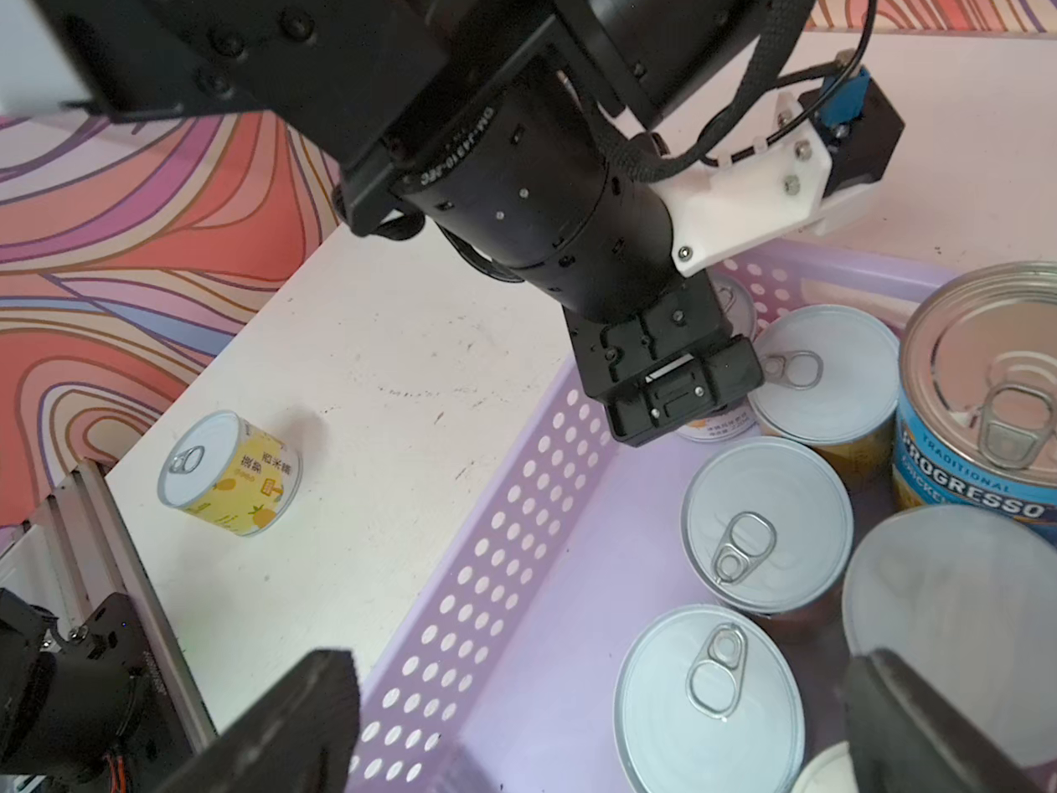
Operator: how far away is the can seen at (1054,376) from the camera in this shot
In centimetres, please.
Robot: Around 19.8 centimetres
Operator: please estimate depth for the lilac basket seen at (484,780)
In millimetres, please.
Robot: Around 297 millimetres
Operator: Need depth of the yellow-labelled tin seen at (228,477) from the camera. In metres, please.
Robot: Around 0.411 metres
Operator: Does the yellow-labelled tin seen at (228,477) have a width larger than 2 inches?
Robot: Yes
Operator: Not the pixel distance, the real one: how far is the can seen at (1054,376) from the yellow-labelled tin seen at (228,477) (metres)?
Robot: Around 0.491 metres
